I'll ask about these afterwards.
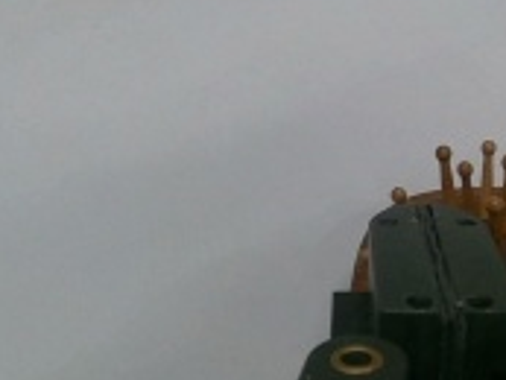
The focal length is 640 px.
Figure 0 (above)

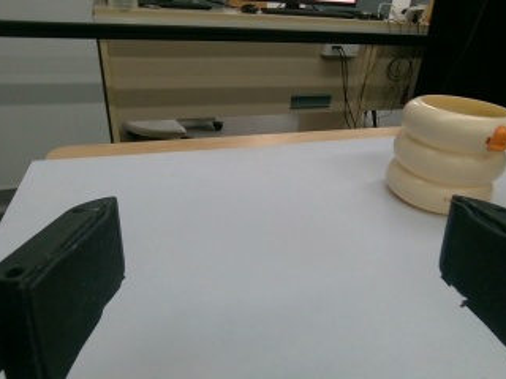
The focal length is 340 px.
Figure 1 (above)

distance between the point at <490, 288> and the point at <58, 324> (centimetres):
9.1
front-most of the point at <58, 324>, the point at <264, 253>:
point at <58, 324>
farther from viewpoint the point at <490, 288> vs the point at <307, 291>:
point at <307, 291>
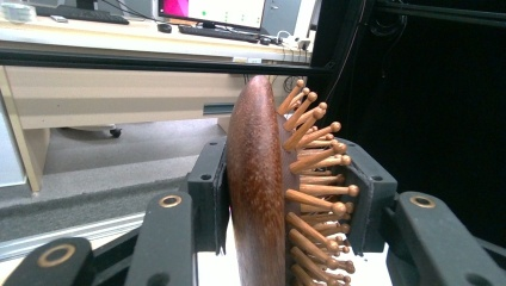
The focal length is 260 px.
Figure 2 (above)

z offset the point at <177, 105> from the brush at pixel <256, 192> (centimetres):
126.6
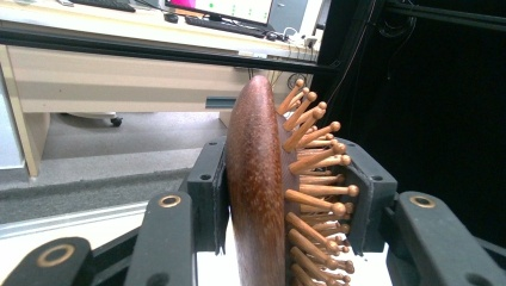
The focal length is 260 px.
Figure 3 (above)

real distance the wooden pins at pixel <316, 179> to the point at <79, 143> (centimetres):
170.3
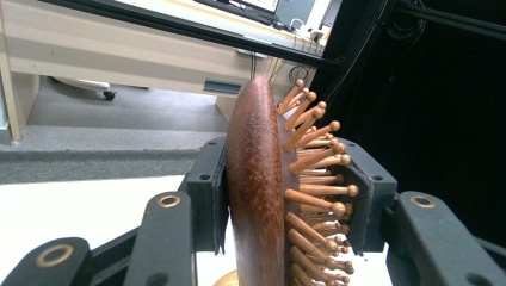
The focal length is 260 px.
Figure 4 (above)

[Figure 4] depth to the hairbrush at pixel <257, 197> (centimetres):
7.2
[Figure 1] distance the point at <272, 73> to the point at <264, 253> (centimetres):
136.2
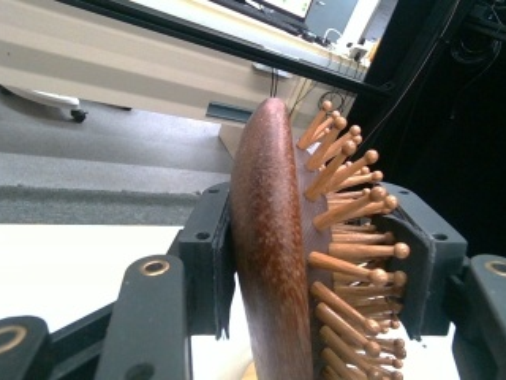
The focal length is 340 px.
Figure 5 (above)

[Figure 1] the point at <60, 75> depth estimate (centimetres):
122.9
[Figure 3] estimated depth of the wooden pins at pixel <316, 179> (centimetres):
9.6
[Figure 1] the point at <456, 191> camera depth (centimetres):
32.5
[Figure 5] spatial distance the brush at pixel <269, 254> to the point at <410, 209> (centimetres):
4.5
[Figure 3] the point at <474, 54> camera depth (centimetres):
94.5
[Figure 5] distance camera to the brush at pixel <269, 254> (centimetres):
7.2
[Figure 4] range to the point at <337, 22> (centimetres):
114.5
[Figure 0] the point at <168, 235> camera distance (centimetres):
15.7
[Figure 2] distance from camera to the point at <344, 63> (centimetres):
122.2
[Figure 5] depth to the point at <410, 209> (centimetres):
9.2
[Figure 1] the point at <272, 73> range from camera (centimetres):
151.2
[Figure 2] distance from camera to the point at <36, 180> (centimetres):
117.2
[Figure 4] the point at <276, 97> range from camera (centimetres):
161.4
